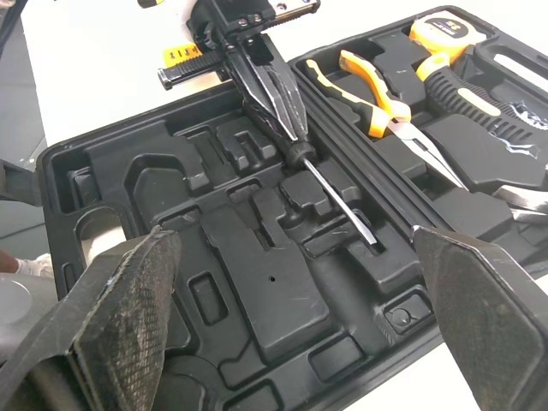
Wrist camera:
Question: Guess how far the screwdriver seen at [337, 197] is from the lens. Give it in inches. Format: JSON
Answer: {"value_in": 8.1}

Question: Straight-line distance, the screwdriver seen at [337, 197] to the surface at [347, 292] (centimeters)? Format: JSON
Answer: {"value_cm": 5.8}

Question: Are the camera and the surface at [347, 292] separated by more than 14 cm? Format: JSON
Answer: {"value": true}

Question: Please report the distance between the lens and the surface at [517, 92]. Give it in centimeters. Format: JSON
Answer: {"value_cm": 24.7}

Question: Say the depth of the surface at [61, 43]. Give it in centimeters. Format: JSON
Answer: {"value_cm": 36.3}

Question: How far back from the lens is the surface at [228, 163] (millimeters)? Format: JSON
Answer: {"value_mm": 235}

